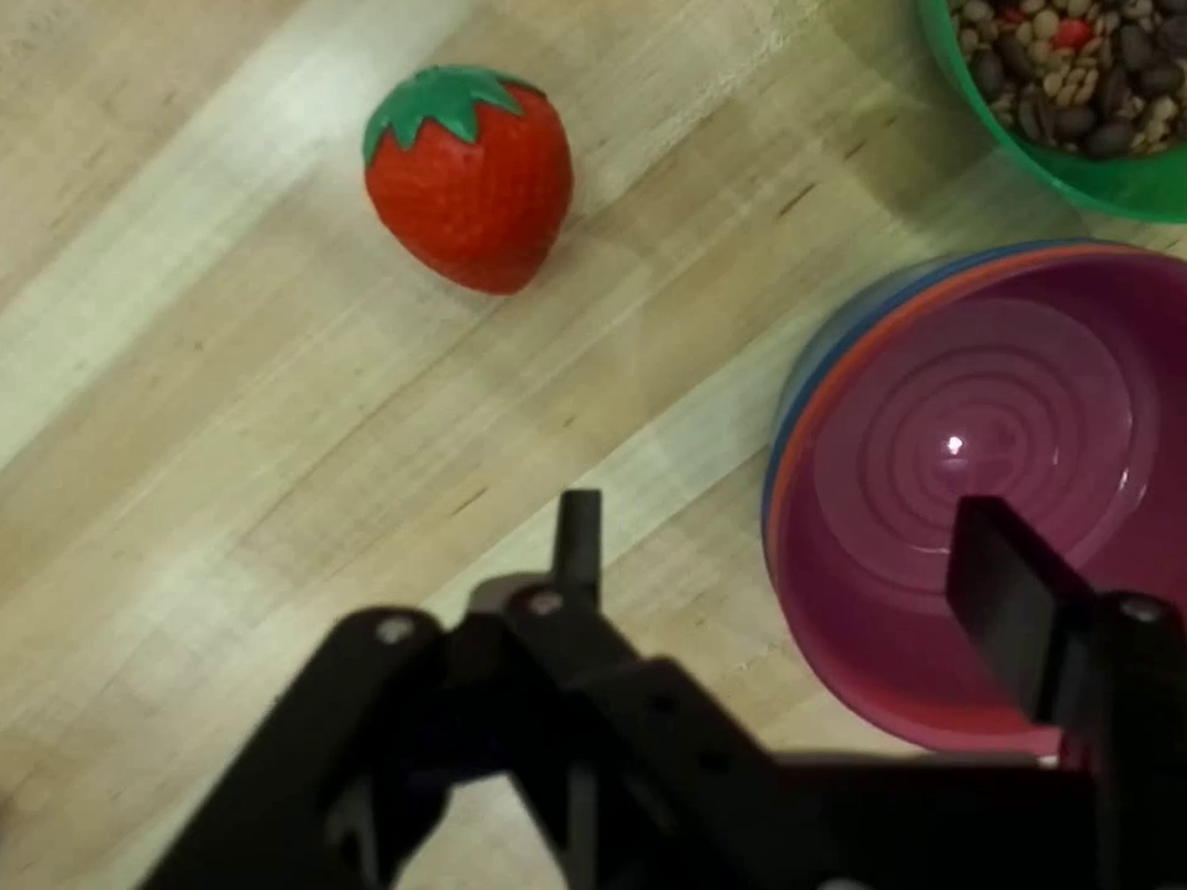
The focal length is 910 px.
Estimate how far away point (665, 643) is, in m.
0.278
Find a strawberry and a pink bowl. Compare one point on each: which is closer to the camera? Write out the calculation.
Strawberry: pixel (472, 186), depth ≈ 18.4 cm
Pink bowl: pixel (941, 409), depth ≈ 23.9 cm
Comparison: 18.4 < 23.9
Closer: strawberry
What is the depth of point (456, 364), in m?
0.242
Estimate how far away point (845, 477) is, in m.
0.245
